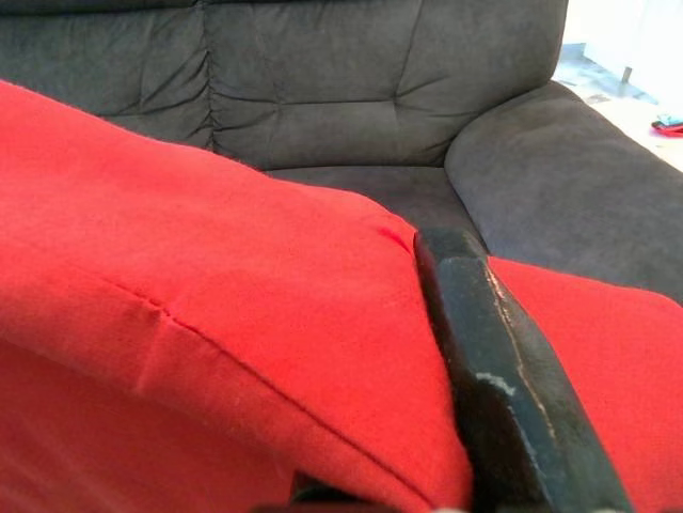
Tell me how far into the scene point 208,206 sits, measured from the camera. Round it.
Answer: 8 centimetres
Tell me how far into the scene point 347,146 sits, measured from the camera. Round it.
Answer: 89 centimetres
Tell me how far into the scene point 247,47 sits, measured from the camera. Round it.
Answer: 86 centimetres
Tell me how far into the scene point 161,168 sits, measured from the camera. Round it.
Answer: 9 centimetres
